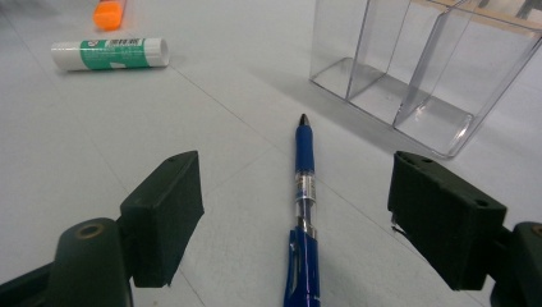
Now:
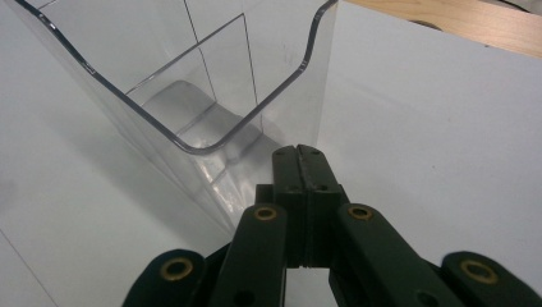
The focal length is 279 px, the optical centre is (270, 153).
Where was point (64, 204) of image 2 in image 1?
[219, 69]
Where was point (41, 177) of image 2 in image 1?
[202, 57]
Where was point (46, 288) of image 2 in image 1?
[215, 99]
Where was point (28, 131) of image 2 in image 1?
[190, 37]
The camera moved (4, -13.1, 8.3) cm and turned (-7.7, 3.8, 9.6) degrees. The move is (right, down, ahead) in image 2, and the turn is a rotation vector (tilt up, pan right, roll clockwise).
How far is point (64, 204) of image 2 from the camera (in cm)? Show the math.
In image 1: (219, 69)
Lens distortion: small
With the camera's turn undone = (219, 69) rotated by (7.7, -3.8, -9.6) degrees = (179, 37)
Disparity in y = 37 - 204 = -167 px
Pixels from centre = 37 - 153 = -116 px
Depth = (focal length * move down - pixels from centre * move ahead) / disparity = (279 * (-13.1) - (-116) * 8.3) / (-167) = (-3654.9 - (-962.8)) / (-167) = -2692.1 / (-167) = 16.1 cm
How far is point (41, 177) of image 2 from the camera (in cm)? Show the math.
In image 1: (202, 57)
Lens distortion: small
With the camera's turn undone = (202, 57) rotated by (7.7, -3.8, -9.6) degrees = (158, 26)
Disparity in y = 26 - 177 = -151 px
Pixels from centre = 26 - 153 = -127 px
Depth = (focal length * move down - pixels from centre * move ahead) / disparity = (279 * (-13.1) - (-127) * 8.3) / (-151) = (-3654.9 - (-1054.1)) / (-151) = -2600.8 / (-151) = 17.2 cm
